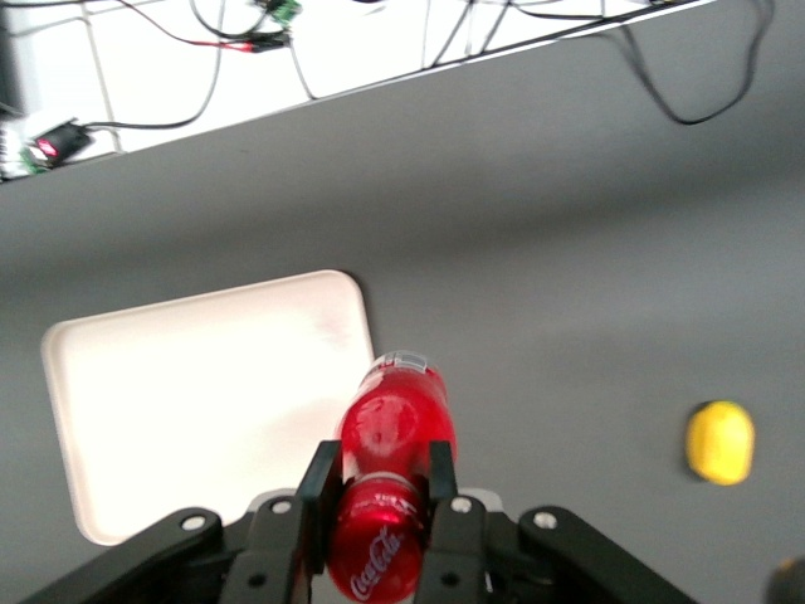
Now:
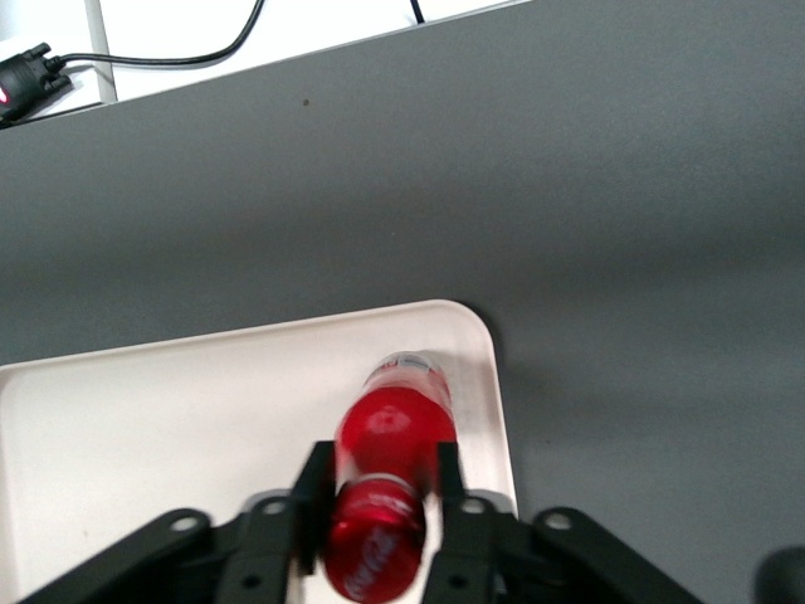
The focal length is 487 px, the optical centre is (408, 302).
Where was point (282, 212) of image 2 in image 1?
[232, 223]
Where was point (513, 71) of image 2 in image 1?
[368, 136]
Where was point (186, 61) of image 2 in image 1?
[168, 127]
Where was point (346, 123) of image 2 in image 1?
[269, 168]
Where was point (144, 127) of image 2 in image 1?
[143, 170]
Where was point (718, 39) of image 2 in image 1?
[486, 119]
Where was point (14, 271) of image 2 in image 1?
[63, 262]
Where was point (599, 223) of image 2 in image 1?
[419, 228]
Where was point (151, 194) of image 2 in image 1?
[149, 212]
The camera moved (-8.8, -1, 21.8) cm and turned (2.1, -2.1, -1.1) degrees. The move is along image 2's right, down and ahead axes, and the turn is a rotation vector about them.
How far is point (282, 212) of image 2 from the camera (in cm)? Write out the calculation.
Same point in image 1: (232, 223)
Lens distortion: small
With the camera's turn undone = (232, 223) rotated by (-2.1, 2.1, 1.1) degrees = (254, 239)
Parallax in x = 254 - 282 = -28 px
Pixels from centre = 254 - 408 = -154 px
Depth = (focal length × move right - pixels from centre × move ahead) / parallax = (487 × (-8.8) - (-154) × 21.8) / (-28) = (-4285.6 - (-3357.2)) / (-28) = -928.4 / (-28) = 33.2 cm
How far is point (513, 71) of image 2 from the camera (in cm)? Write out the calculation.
Same point in image 1: (368, 136)
Lens distortion: small
With the camera's turn undone = (368, 136) rotated by (-2.1, 2.1, 1.1) degrees = (389, 155)
Parallax in x = 389 - 513 = -124 px
Pixels from centre = 389 - 408 = -19 px
Depth = (focal length × move right - pixels from centre × move ahead) / parallax = (487 × (-8.8) - (-19) × 21.8) / (-124) = (-4285.6 - (-414.2)) / (-124) = -3871.4 / (-124) = 31.2 cm
